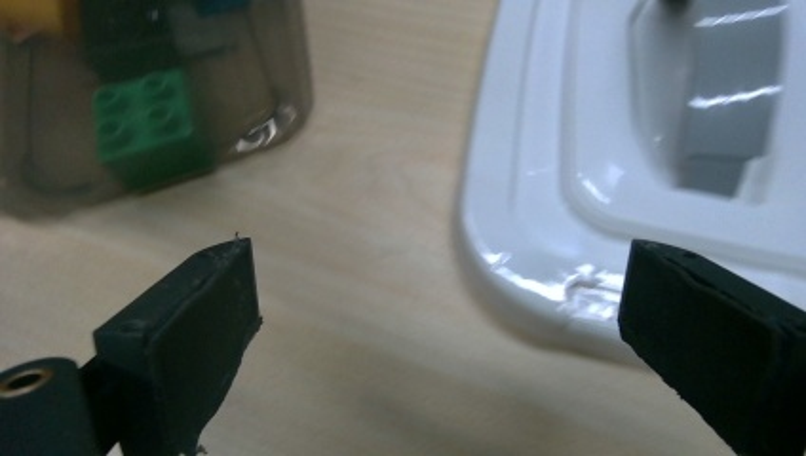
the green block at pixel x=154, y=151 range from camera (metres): 0.141
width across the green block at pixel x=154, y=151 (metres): 0.033
